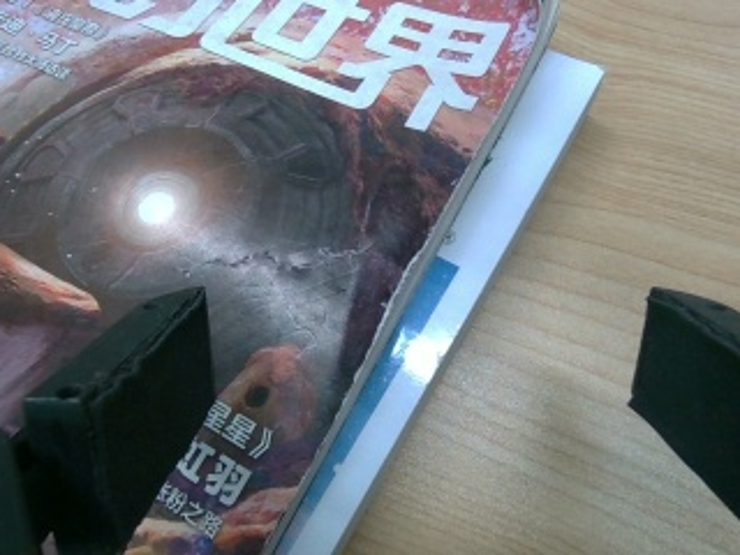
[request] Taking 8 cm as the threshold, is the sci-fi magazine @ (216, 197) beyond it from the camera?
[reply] yes
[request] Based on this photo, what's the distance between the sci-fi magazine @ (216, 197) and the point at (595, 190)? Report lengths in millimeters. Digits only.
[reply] 105
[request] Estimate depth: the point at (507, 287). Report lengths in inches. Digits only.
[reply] 5.3
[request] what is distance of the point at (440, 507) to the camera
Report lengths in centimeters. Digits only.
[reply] 11.5
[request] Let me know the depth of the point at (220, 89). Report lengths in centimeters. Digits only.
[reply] 13.8
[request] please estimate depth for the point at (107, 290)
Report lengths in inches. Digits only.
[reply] 4.6
